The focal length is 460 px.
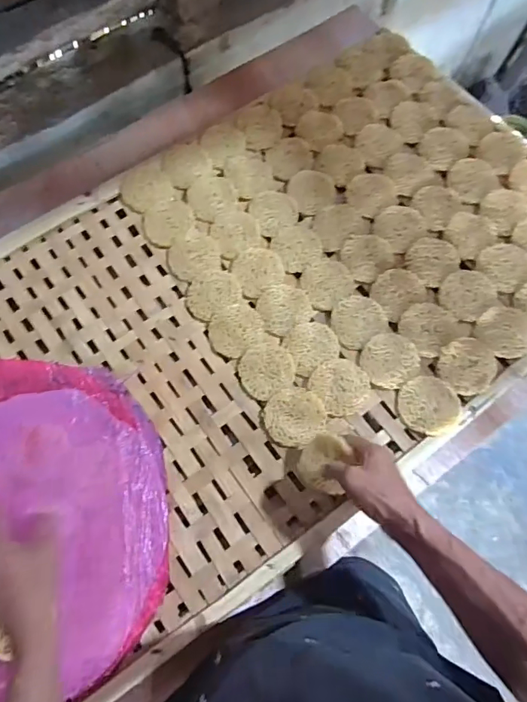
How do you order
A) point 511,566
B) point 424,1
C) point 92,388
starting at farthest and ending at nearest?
point 511,566 > point 424,1 > point 92,388

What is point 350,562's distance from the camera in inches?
23.96

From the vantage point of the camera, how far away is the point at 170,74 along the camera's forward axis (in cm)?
81.6

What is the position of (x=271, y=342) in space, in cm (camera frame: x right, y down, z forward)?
(1.1, -1.4, 66.0)

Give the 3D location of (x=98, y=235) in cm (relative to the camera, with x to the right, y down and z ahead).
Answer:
(-25.6, -18.0, 69.8)

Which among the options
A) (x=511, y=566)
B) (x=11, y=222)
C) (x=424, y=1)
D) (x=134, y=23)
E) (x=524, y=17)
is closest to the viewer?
(x=11, y=222)

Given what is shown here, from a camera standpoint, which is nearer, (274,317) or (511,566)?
(274,317)

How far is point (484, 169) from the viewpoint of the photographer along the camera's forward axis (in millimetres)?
739

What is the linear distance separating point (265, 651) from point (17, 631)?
23.0 centimetres

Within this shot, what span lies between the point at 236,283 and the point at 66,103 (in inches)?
17.47

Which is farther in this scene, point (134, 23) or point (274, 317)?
point (134, 23)

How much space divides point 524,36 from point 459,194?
1302 mm

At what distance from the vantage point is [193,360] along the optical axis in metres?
0.66

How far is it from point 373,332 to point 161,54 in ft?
2.05

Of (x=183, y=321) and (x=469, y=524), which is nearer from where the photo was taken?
(x=183, y=321)

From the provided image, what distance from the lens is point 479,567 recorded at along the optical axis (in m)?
0.43

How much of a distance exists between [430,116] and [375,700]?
0.79 meters

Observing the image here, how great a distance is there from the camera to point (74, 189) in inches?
30.48

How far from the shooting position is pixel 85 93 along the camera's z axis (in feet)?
2.49

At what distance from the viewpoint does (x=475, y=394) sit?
638mm

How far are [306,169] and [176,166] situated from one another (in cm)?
20.9

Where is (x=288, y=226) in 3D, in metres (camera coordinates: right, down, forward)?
(0.038, -0.194, 0.712)

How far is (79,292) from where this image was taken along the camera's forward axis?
0.67 m
